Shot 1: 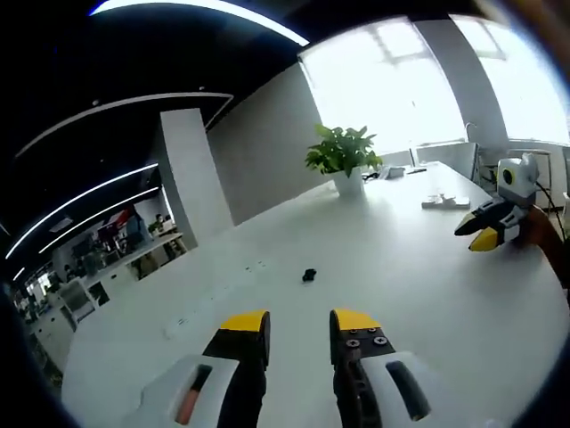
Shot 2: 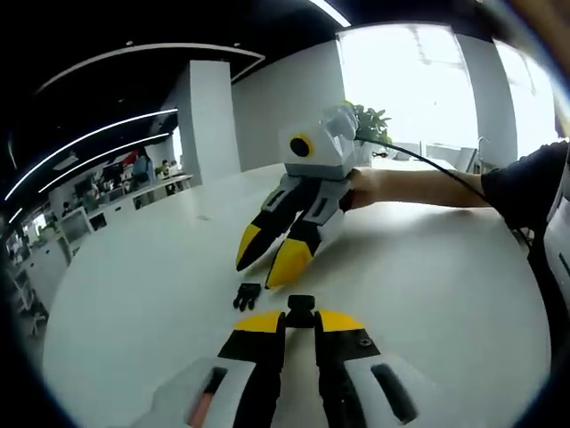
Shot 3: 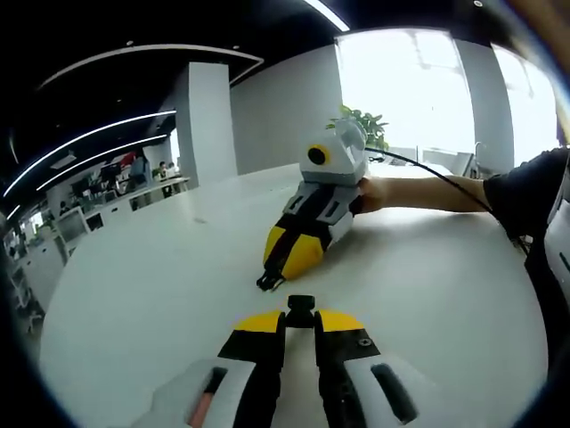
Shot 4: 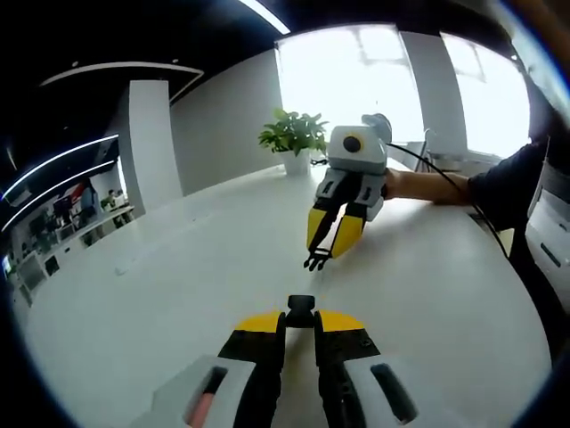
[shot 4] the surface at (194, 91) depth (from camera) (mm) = 2243
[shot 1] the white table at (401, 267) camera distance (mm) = 261
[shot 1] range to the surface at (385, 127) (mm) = 1768
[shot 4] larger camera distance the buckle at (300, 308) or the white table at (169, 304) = white table
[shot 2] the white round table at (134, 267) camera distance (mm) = 227
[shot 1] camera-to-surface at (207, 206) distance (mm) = 2444
